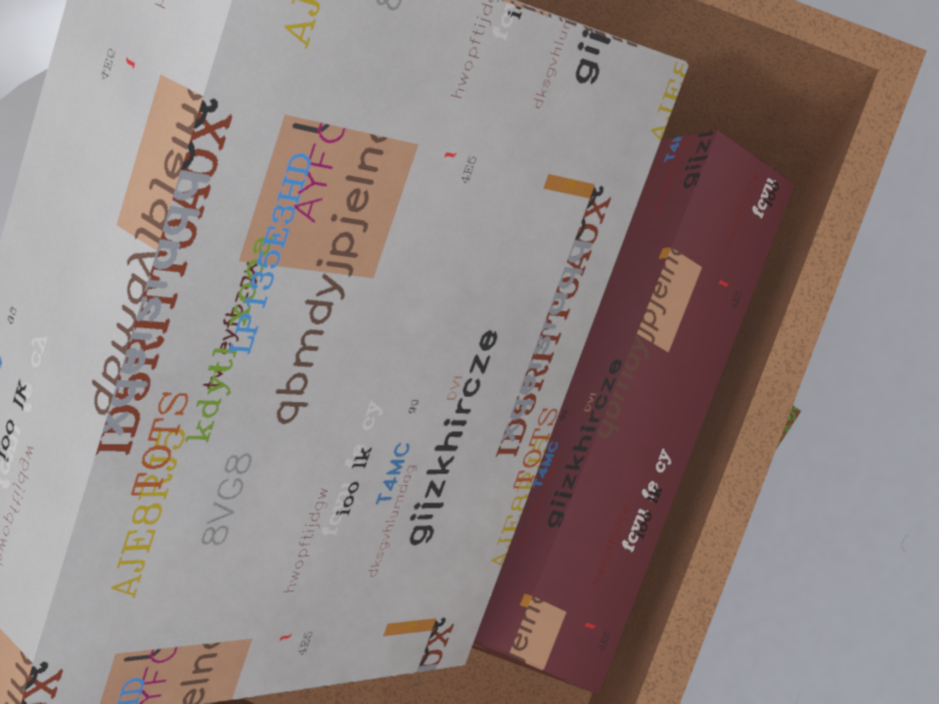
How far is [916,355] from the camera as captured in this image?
0.652 meters

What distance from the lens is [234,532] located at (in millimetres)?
389

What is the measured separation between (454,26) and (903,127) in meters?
0.359

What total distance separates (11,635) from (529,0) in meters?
0.302

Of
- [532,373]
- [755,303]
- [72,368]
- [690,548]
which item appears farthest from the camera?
[755,303]

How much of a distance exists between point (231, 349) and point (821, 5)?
16.32 inches

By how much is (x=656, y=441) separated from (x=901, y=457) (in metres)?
0.190

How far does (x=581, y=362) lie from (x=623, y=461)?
40 millimetres

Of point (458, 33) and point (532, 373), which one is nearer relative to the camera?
point (458, 33)

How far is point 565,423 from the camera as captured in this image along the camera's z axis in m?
0.503

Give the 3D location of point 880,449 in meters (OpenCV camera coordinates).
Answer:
(0.173, 0.041, 0.644)

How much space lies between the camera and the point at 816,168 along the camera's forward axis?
575 mm

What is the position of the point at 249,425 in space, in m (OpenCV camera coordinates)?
(-0.054, 0.018, 0.377)

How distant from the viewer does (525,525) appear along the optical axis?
0.496 metres

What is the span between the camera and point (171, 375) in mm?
354

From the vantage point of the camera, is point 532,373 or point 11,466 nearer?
point 11,466

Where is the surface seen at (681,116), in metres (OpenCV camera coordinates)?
(0.083, -0.093, 0.601)

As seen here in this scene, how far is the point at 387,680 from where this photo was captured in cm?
62.3

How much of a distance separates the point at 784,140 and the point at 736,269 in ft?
0.303

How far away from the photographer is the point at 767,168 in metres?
0.519

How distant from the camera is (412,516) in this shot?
1.430 feet

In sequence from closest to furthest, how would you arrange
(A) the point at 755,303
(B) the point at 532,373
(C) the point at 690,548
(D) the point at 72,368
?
(D) the point at 72,368 → (B) the point at 532,373 → (C) the point at 690,548 → (A) the point at 755,303
